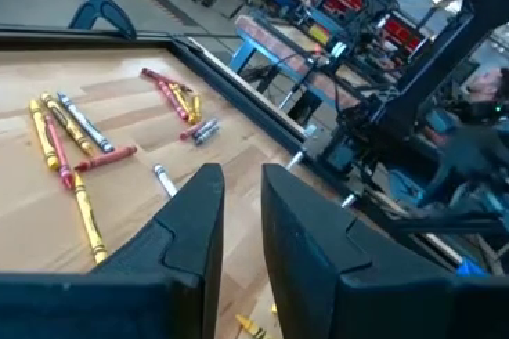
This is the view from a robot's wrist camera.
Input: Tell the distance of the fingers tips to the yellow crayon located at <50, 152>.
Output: 30.9 centimeters
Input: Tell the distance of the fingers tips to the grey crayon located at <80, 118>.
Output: 36.7 centimeters
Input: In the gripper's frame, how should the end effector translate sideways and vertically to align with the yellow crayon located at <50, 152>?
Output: 14.3 centimeters left / 11.1 centimeters down
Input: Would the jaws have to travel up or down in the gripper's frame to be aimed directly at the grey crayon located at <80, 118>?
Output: down
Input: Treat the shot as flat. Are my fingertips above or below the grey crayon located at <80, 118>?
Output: below
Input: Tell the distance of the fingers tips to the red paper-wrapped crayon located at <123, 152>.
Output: 35.3 centimeters
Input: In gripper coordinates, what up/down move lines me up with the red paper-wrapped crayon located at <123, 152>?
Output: 13.9 centimeters down
